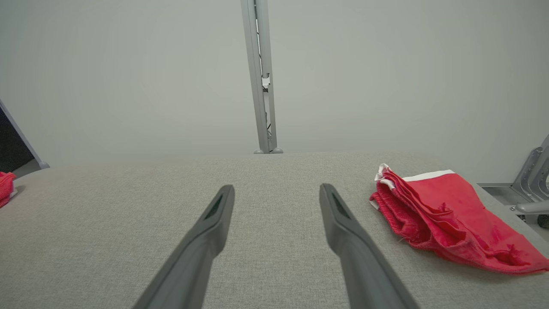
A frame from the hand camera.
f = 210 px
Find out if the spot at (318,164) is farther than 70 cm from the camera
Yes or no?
no

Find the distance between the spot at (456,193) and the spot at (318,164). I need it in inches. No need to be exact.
I'd say 9 in.

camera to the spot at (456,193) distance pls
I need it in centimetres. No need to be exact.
Close to 28 cm.

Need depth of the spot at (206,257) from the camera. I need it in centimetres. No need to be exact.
Roughly 7 cm.

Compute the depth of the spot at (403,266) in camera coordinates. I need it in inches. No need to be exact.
Somewhere near 9 in.

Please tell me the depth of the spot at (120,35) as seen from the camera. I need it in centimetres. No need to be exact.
62 cm from the camera.

